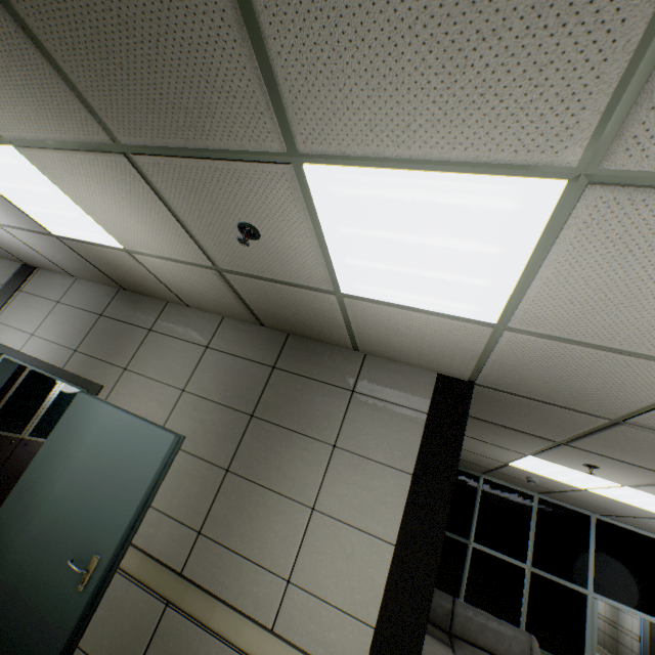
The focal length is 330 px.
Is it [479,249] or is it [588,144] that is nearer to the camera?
[588,144]

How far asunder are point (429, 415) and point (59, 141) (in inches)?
119

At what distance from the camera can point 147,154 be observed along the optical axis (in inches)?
65.4

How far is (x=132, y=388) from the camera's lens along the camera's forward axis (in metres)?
3.40

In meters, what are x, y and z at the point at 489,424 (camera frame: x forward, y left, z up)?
(3.54, -1.75, -1.05)

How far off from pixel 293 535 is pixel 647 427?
2658 millimetres

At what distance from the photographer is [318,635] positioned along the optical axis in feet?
7.14

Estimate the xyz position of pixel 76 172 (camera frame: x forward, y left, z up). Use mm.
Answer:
(2035, 1561, 964)

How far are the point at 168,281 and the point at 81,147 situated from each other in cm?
151

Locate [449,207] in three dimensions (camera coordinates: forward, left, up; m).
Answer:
(1.28, -0.48, 0.47)

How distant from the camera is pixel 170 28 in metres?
1.05

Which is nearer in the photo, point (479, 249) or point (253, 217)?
point (479, 249)

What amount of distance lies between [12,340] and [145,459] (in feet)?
9.54

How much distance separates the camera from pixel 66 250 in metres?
3.49

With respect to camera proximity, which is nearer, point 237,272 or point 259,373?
point 237,272

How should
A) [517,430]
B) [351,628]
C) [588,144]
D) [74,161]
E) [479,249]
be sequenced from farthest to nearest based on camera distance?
[517,430] → [351,628] → [74,161] → [479,249] → [588,144]

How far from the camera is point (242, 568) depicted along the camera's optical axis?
2.45 metres

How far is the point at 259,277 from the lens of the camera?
245 centimetres

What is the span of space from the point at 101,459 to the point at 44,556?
2.52 feet

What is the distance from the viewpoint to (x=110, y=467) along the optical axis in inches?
112

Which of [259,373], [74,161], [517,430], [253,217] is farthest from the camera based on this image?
[517,430]

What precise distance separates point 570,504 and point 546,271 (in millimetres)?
6839

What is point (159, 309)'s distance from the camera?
3836mm
